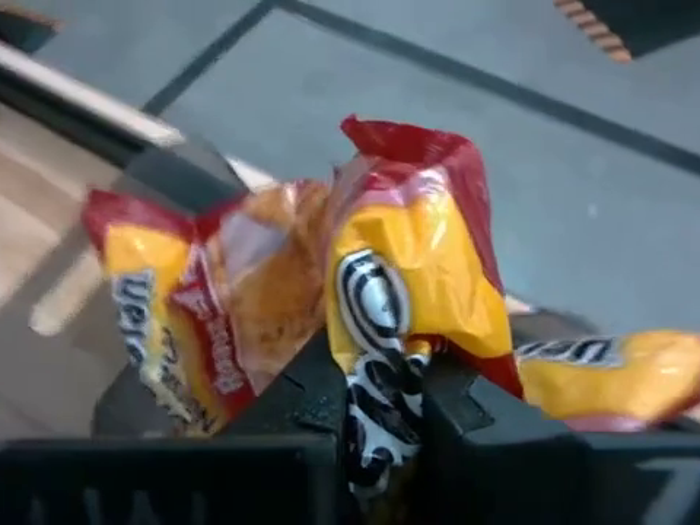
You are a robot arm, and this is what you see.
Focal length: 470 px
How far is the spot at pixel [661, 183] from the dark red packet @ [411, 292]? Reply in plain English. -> From the spot at pixel [661, 183] to the dark red packet @ [411, 292] it is 59.1 inches.
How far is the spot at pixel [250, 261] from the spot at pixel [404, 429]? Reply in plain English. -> From the spot at pixel [250, 261] to the spot at pixel [404, 429] it is 4.0 inches.
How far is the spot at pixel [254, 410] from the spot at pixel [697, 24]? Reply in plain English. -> From the spot at pixel [254, 410] to the spot at pixel [697, 24] it is 81.3 inches.
